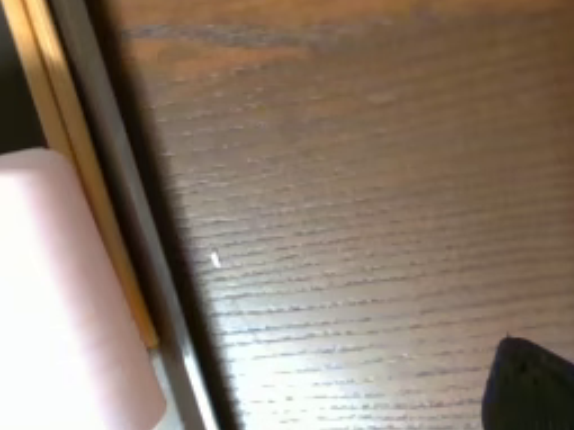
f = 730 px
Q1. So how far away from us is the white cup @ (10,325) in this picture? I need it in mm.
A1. About 185 millimeters.

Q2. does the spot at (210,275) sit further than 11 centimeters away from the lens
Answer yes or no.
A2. yes

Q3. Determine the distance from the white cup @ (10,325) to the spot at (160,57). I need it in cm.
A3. My estimate is 9.9 centimeters.

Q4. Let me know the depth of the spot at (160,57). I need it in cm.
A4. I'd estimate 23.4 centimeters.

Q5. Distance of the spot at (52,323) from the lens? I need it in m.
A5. Close to 0.189 meters.

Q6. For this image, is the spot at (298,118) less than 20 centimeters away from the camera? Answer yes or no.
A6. no

